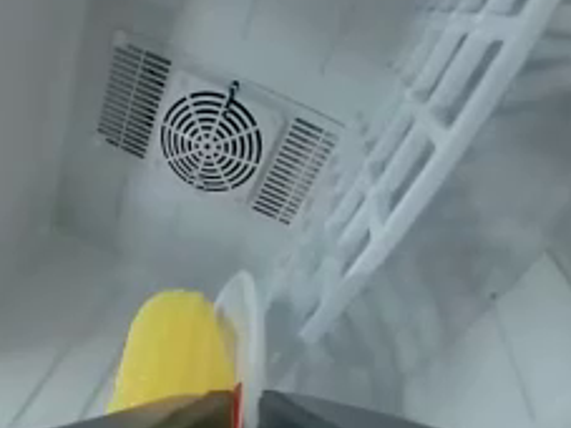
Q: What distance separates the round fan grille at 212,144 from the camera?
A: Approximately 29.0cm
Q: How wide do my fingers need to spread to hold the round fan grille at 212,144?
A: Approximately 8.4cm
